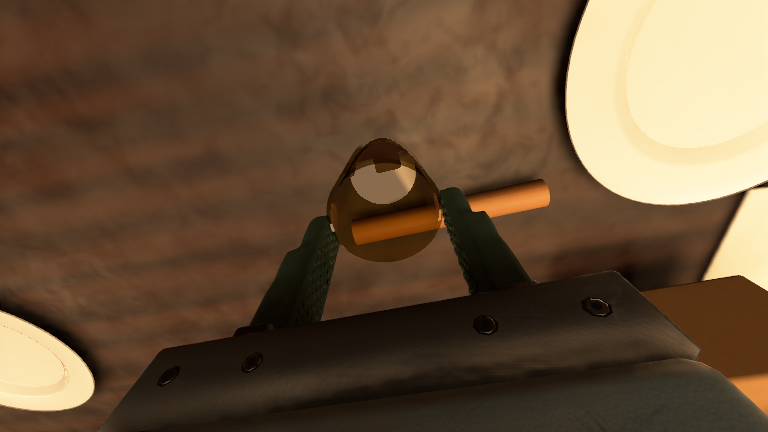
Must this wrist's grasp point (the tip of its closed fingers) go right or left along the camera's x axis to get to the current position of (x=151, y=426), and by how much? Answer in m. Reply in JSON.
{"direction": "left", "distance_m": 0.047}

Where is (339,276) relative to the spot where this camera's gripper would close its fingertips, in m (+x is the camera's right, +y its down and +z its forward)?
(-0.053, 0.069, 0.174)

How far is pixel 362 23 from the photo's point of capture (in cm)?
21.0

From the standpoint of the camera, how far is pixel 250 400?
54 millimetres

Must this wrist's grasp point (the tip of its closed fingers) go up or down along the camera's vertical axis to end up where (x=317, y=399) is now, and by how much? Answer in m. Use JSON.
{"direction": "down", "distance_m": 0.032}

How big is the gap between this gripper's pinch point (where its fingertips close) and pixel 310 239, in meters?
0.043

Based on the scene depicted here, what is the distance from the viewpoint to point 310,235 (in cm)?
13.4

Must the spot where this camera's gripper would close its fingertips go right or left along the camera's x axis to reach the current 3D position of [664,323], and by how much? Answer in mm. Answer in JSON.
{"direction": "right", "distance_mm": 46}

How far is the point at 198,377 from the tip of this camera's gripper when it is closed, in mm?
106

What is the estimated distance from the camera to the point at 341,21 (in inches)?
8.24

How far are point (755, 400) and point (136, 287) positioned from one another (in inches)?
22.91

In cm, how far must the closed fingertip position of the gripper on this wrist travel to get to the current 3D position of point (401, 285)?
19.8

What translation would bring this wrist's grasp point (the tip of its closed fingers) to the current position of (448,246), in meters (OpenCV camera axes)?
(0.068, 0.032, 0.153)

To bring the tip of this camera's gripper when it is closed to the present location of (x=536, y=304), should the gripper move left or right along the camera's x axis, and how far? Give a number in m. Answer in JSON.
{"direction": "right", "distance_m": 0.029}

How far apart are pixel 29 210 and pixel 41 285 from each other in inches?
4.36

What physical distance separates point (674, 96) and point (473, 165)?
163 millimetres

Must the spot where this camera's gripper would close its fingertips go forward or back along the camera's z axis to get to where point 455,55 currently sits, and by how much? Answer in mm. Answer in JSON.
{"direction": "forward", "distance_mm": 67}

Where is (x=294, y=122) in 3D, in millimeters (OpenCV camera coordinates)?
(-77, -81, 244)

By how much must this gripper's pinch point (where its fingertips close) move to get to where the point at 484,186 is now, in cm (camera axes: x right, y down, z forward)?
(9.5, -3.0, 11.9)

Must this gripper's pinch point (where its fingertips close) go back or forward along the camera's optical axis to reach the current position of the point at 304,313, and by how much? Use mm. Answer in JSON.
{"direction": "back", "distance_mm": 53}
